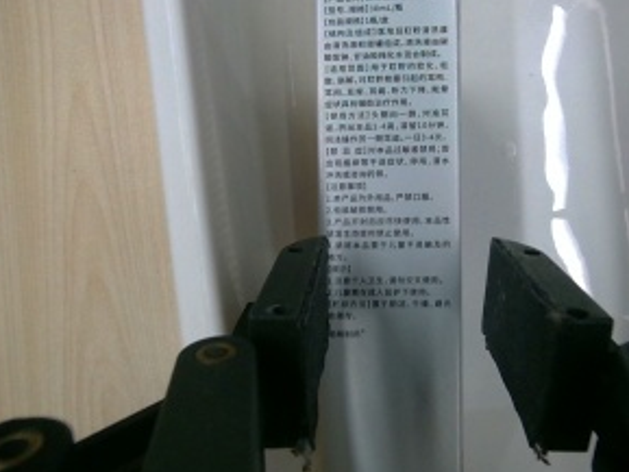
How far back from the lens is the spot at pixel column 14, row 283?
9.2 in or so.
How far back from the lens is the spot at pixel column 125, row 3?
8.7 in or so.
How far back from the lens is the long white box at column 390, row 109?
3.5 in or so.
